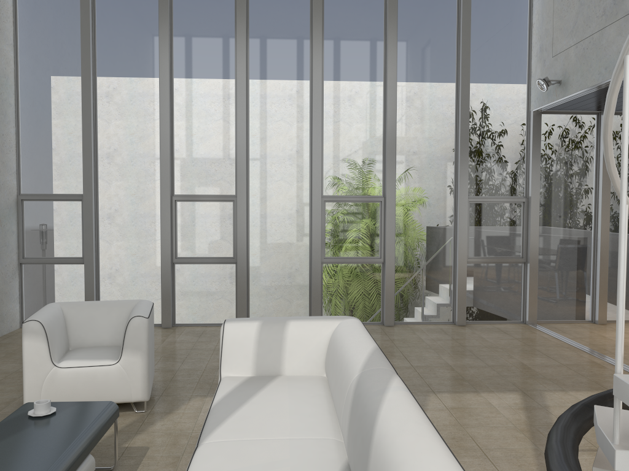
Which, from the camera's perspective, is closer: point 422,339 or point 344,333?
point 344,333

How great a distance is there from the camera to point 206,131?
6662 mm

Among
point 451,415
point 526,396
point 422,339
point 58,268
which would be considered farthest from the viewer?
point 58,268

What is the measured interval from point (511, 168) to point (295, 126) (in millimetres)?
2784

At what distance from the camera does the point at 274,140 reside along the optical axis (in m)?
6.72

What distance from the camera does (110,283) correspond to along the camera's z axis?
21.9 ft

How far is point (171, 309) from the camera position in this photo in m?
6.63

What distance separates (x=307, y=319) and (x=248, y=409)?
35.8 inches

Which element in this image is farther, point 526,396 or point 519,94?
point 519,94

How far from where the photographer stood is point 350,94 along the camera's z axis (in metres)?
6.74

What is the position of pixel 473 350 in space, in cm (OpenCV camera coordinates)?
(165, 119, 563)

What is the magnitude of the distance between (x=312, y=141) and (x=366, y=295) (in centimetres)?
204

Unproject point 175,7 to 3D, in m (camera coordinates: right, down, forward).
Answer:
(-1.67, -2.76, 6.57)

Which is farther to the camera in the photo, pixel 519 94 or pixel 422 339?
pixel 519 94

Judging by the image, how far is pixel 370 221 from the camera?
6829mm

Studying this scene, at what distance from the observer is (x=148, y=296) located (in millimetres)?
6720

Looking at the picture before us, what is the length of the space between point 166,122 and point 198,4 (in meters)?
1.50

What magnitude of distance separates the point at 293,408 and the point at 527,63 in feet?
18.8

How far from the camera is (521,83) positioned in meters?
6.86

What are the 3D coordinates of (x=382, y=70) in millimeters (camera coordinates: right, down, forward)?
(841, -2051, 6750)

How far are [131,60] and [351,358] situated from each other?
17.2 ft

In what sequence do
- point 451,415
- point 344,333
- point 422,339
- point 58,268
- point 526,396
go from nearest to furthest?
1. point 344,333
2. point 451,415
3. point 526,396
4. point 422,339
5. point 58,268

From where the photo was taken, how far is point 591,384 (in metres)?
4.53
